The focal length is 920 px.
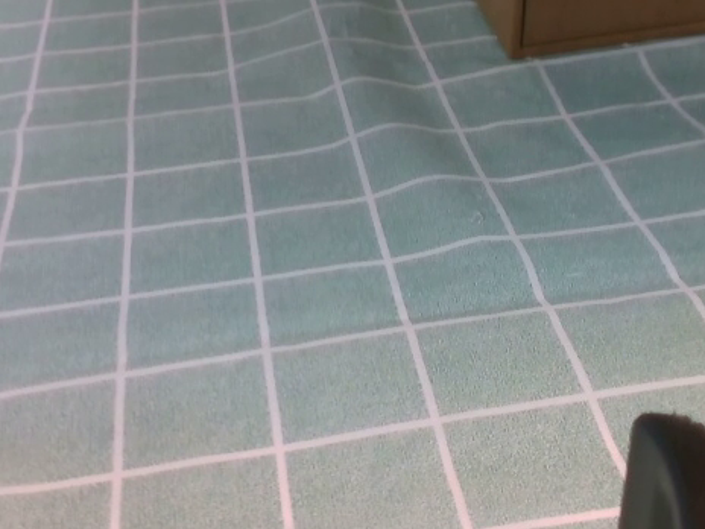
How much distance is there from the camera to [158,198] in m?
0.371

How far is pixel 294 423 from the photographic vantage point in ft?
0.911

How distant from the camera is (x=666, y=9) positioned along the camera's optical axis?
426mm

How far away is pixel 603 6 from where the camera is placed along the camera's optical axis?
0.420 metres

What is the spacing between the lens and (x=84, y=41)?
0.480 m

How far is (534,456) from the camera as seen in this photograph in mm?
262

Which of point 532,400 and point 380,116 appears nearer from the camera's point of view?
point 532,400

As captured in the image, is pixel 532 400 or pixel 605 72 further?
pixel 605 72

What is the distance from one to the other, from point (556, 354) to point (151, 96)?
0.238 meters

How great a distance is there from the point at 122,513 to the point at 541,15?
0.285 m

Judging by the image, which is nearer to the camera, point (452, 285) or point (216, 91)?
point (452, 285)

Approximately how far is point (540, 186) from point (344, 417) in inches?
5.30

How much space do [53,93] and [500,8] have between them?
0.214m

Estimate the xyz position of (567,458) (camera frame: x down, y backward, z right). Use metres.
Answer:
(0.055, -0.260, 0.061)

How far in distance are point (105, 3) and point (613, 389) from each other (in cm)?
36.5

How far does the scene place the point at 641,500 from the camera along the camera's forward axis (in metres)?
0.108

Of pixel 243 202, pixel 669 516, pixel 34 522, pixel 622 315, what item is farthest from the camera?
pixel 243 202

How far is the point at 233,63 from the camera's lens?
1.482ft

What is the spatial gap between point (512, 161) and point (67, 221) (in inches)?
6.99

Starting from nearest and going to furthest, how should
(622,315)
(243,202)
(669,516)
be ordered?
(669,516) → (622,315) → (243,202)

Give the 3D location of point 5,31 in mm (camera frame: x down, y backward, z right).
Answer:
(-123, -496, -183)

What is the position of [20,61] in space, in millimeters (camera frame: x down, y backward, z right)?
(-102, -469, -166)

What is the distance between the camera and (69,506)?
26.1 cm
